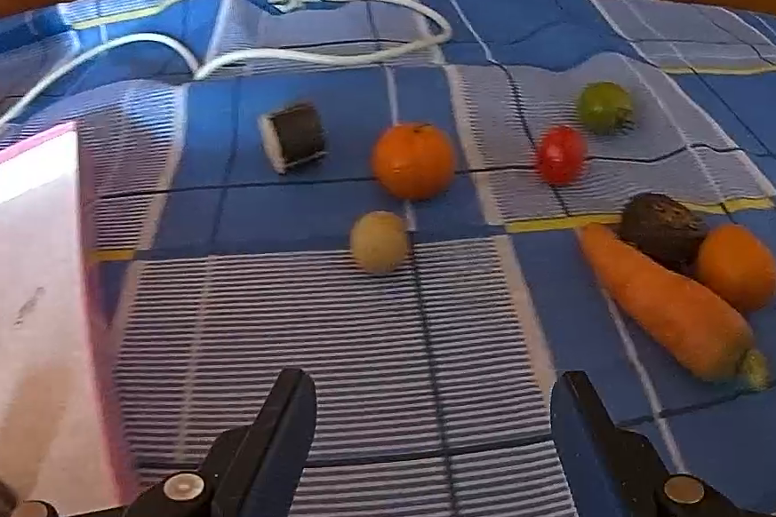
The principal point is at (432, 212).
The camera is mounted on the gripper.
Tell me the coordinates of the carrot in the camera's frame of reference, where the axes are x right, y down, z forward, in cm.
(10.0, 3.5, 18.0)
